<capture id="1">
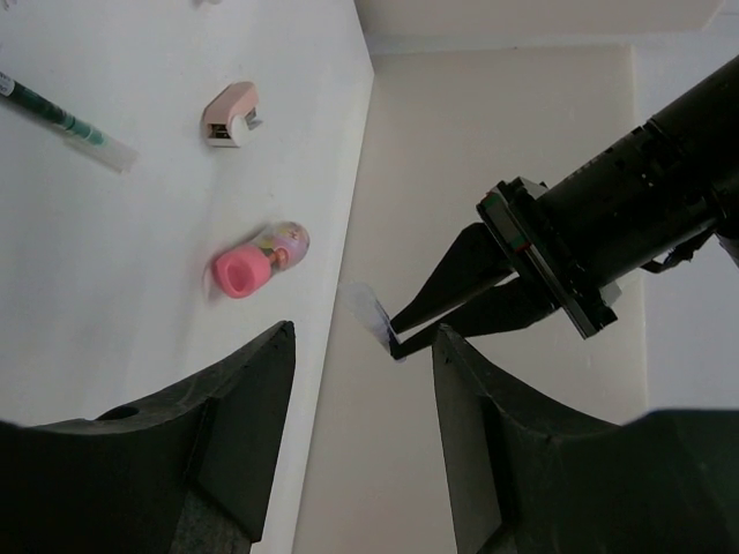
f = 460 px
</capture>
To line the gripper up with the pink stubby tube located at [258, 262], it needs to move 0.10 meters to the left.
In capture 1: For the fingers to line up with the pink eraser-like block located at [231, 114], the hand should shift 0.11 meters to the left.
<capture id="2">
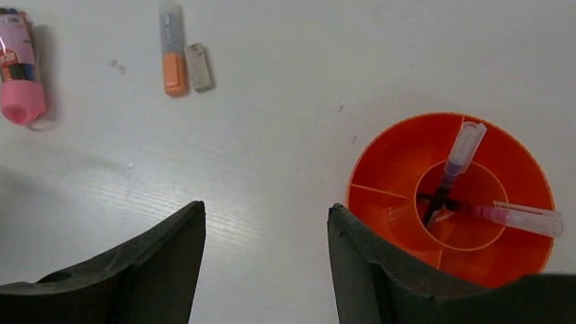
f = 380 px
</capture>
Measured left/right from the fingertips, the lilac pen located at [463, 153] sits 0.12 meters to the right.
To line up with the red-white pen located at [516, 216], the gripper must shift right.
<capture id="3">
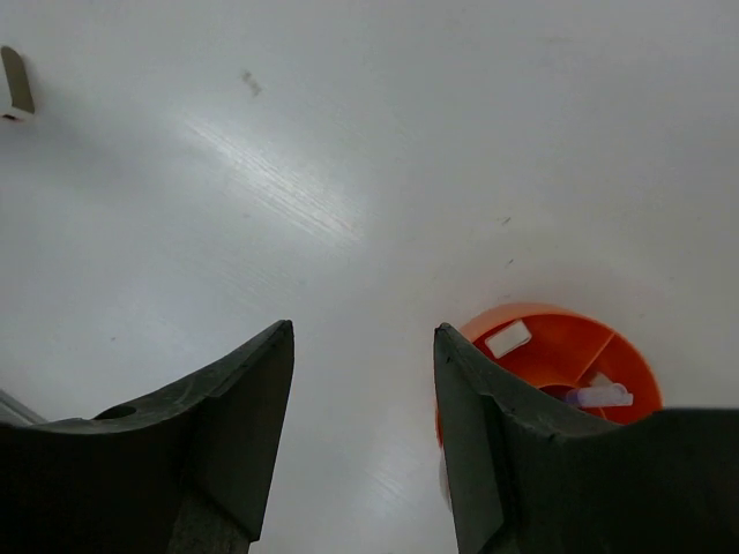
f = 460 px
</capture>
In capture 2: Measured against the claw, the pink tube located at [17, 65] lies left.
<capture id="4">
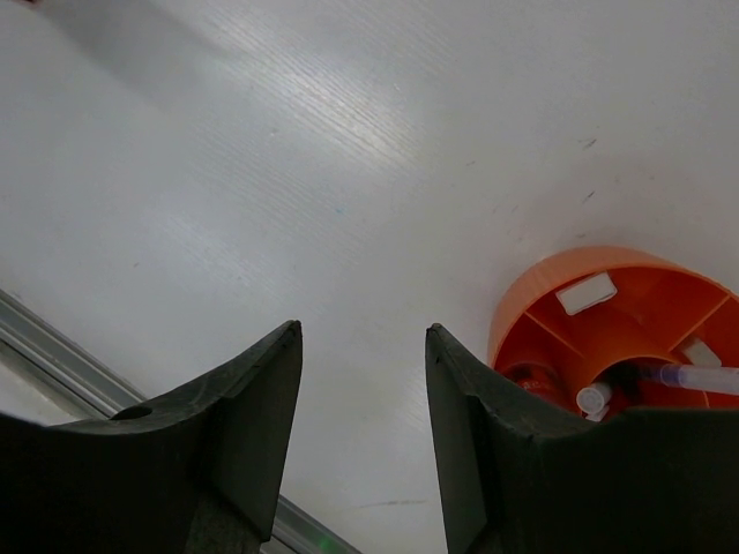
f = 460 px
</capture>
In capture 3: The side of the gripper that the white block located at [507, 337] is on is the right.
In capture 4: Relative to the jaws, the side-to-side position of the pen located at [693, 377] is 0.15 meters to the right.
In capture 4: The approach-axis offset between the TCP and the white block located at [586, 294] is 0.08 meters.
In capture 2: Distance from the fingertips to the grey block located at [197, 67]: 0.30 meters.
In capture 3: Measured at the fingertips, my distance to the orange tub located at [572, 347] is 0.23 meters.
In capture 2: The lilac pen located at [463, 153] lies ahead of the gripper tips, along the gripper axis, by 0.08 meters.
